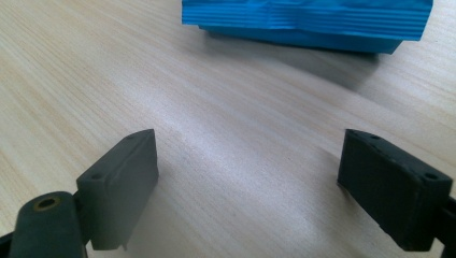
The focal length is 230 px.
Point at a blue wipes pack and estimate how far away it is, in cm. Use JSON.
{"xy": [352, 25], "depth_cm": 10.5}
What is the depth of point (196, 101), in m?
0.122
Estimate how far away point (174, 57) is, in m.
0.138
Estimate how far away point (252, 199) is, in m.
0.098
